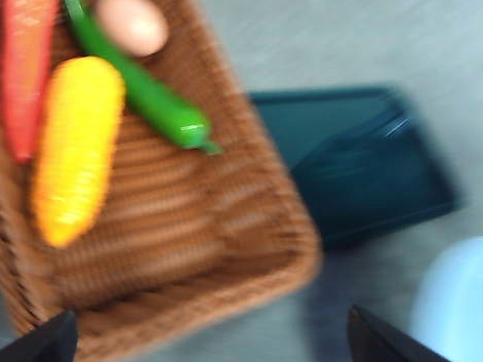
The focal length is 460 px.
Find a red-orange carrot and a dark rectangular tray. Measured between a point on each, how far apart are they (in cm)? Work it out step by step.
Red-orange carrot: pixel (27, 54), depth ≈ 31.1 cm
Dark rectangular tray: pixel (370, 167), depth ≈ 47.7 cm
Gap across the image ≈ 29.0 cm
Depth gap = 47.7 - 31.1 = 16.6 cm
Straight-line distance = sqrt(gap across the image^2 + depth gap^2) = sqrt(29.0^2 + 16.6^2) = 33.4 cm
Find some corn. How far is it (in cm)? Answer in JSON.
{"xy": [79, 147], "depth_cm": 28.8}
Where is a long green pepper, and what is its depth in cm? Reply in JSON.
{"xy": [146, 90], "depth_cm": 35.3}
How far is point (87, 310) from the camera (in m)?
0.294
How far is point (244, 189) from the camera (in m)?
0.348
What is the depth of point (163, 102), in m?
0.350
